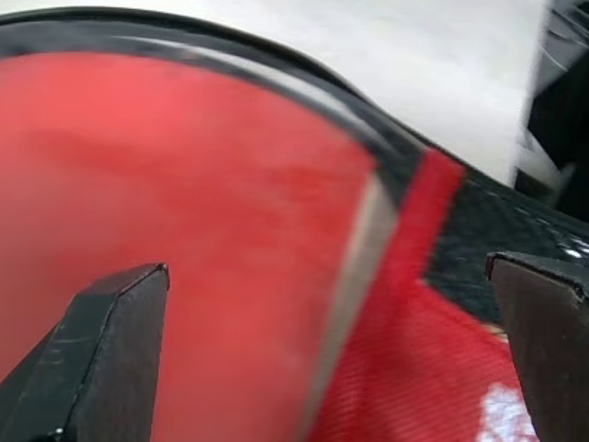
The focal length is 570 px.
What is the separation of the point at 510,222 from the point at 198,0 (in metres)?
0.16

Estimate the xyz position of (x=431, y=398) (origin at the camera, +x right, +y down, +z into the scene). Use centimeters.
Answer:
(3.2, 4.1, 13.4)

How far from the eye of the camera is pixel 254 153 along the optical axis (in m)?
0.18

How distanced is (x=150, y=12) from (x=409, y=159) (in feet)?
0.33

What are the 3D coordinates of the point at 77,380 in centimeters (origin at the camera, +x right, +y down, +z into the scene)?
(-2.5, 1.8, 6.4)

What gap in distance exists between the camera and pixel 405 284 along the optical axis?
0.498 feet

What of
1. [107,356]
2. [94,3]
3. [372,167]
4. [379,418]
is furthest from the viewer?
[94,3]

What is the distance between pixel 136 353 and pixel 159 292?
0.061 ft

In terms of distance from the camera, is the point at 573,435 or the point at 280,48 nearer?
the point at 573,435

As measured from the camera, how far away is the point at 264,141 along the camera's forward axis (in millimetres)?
179

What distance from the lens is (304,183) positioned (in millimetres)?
173

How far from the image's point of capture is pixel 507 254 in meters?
0.11

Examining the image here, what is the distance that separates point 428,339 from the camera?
5.57 inches

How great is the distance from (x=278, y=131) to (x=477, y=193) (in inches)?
2.49

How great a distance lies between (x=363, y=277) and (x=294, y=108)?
0.06 meters

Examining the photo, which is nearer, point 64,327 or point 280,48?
point 64,327

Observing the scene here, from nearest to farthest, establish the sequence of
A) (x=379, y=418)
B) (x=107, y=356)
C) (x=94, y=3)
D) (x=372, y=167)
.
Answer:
(x=107, y=356)
(x=379, y=418)
(x=372, y=167)
(x=94, y=3)

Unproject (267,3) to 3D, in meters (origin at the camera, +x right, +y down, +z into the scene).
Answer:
(-0.012, -0.094, 0.243)

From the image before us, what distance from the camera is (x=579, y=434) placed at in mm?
78

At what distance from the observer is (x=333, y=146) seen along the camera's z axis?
0.592 feet

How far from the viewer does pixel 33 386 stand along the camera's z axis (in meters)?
0.06

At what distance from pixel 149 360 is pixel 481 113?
0.18 m

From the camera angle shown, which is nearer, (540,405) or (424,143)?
(540,405)
